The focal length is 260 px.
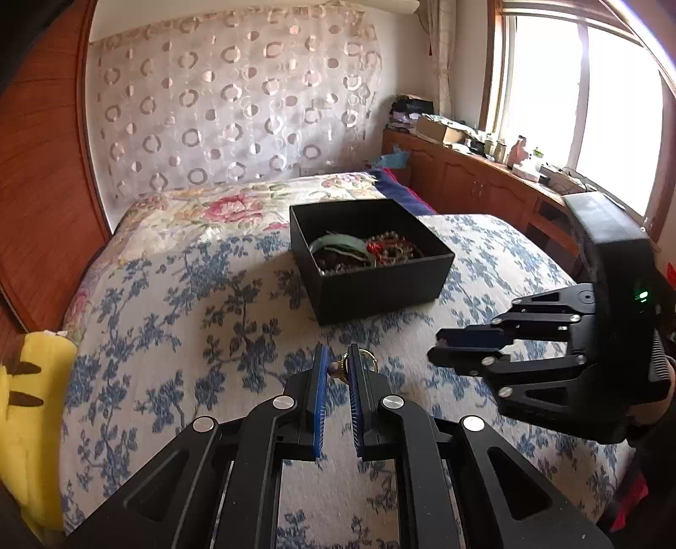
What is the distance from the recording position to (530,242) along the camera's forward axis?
15.05 inches

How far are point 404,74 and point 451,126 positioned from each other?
85.0cm

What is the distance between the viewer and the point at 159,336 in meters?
0.20

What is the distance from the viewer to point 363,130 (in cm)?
192.5

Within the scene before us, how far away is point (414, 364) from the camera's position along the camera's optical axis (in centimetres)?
19.7

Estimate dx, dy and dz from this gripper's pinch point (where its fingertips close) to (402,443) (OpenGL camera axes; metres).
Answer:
(0.018, -0.009, 0.069)

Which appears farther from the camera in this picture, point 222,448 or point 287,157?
point 287,157

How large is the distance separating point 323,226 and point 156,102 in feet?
6.56

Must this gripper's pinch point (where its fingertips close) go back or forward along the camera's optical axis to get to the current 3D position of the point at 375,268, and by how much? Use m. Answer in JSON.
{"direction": "forward", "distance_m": 0.063}

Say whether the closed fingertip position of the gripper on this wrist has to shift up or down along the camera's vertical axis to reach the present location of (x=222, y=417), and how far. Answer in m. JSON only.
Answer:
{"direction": "down", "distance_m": 0.056}

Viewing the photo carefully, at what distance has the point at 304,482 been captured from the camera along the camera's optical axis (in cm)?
12.6

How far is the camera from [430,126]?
152.7cm

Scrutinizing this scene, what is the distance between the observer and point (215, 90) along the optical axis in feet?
4.30

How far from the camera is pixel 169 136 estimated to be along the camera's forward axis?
4.513 ft

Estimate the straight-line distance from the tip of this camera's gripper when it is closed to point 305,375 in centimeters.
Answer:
3.5

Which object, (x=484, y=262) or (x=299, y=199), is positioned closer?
(x=484, y=262)

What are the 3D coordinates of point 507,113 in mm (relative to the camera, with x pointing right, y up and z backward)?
(1298, 1333, -1334)

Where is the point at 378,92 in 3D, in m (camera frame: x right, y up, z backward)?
(0.344, 1.655, -1.727)

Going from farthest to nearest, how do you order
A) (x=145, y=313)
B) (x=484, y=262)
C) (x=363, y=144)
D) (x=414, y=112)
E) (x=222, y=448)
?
1. (x=363, y=144)
2. (x=414, y=112)
3. (x=484, y=262)
4. (x=145, y=313)
5. (x=222, y=448)

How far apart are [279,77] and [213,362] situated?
2.06 meters

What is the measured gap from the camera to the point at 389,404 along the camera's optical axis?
0.248 feet

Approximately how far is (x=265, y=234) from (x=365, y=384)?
0.927 feet

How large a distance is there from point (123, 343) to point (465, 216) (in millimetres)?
535

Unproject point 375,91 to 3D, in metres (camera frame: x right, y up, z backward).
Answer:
(0.317, 1.648, -1.710)

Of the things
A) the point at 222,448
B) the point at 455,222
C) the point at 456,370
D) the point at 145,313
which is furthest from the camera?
the point at 455,222

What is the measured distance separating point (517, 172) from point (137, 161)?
2563 mm

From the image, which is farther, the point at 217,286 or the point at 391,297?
the point at 217,286
